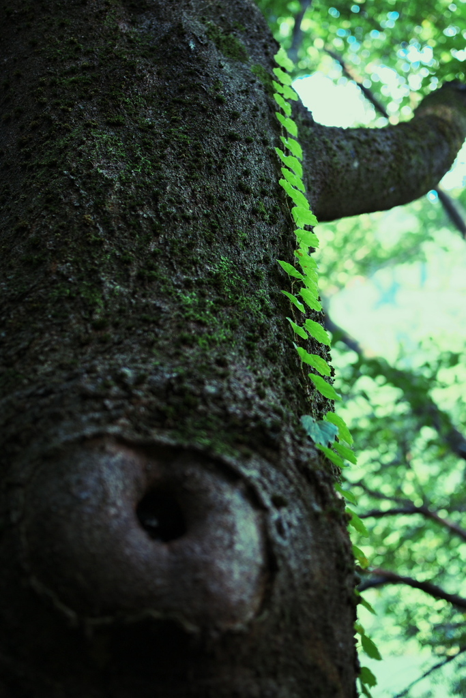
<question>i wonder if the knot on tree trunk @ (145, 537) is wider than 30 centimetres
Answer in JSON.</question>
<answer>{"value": false}</answer>
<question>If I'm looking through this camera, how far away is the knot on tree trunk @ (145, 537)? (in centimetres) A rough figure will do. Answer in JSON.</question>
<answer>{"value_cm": 53}</answer>
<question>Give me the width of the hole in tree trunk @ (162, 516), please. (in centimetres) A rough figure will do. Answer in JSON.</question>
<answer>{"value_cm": 3}</answer>
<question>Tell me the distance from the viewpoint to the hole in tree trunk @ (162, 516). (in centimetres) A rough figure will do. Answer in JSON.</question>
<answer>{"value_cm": 56}</answer>
